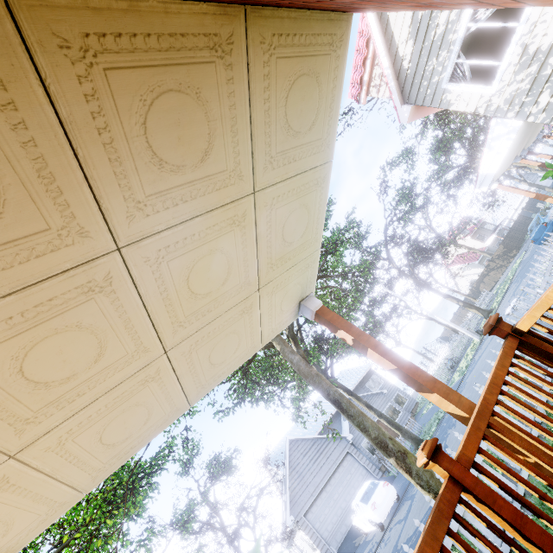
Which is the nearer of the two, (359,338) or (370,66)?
(359,338)

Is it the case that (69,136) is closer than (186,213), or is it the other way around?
(69,136)

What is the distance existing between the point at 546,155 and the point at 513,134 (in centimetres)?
479

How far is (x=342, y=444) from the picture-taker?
66.4 ft

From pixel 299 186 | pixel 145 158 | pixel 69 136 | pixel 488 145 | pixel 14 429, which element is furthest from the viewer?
pixel 488 145

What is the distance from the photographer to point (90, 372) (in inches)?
69.3

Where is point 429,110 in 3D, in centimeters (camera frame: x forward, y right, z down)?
(984, 546, -592)

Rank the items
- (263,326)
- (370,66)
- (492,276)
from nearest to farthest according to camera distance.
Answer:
(263,326) < (370,66) < (492,276)

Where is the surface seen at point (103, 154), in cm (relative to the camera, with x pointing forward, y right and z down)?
(126, -79, -56)

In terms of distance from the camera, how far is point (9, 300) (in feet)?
4.14

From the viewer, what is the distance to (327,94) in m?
2.13

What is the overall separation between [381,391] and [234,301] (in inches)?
1188

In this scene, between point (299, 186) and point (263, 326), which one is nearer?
point (299, 186)

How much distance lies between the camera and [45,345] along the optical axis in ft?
4.83

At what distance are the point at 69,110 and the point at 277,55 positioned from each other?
1.20 m

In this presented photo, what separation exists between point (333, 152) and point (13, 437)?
9.99 ft

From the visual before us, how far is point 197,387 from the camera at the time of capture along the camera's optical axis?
9.01ft

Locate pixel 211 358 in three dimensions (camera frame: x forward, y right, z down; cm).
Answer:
(268, -63, 79)

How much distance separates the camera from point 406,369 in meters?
2.88

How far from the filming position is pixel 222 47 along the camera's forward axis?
1.41 m

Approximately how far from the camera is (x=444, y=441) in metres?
12.1

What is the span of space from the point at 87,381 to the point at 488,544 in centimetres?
233

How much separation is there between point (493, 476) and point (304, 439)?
21949 mm
